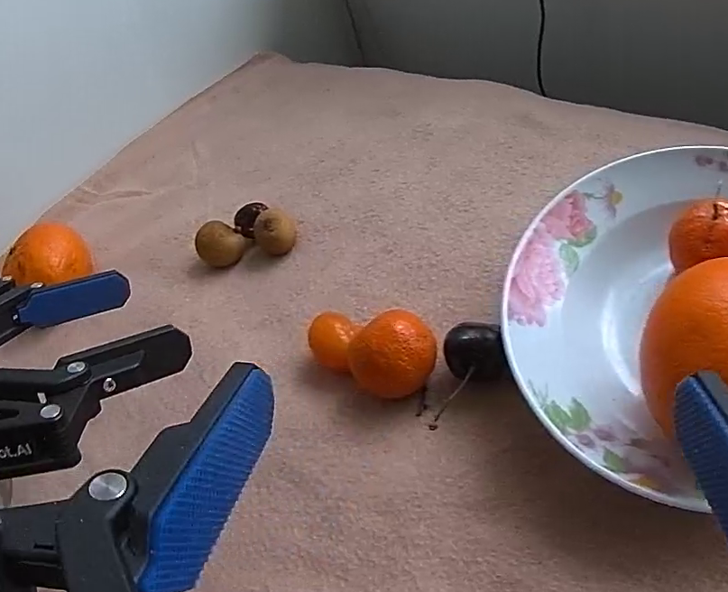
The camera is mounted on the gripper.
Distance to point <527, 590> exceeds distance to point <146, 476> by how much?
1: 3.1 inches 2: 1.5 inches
1: 3.1 inches
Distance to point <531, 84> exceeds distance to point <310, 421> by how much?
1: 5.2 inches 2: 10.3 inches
2: 10.3 inches
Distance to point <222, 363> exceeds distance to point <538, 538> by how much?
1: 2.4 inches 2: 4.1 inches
2: 4.1 inches
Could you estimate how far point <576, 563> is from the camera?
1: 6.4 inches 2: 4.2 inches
1: 6.4 inches
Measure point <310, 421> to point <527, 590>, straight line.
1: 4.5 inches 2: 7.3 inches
1: 4.5 inches
